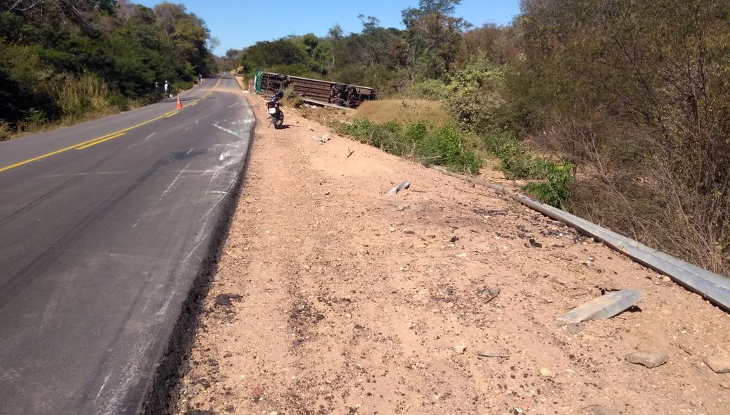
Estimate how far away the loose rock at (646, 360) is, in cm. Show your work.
Edge pixels: (625, 357), (667, 359)
True size ~ 30.0 cm
Apparent size = sqrt((667 - 625)**2 + (359 - 357)**2) = 42 px
Focal length ~ 470 px
Depth = focal length * true size / apparent size = 470 * 30.0 / 42 = 335.7 cm
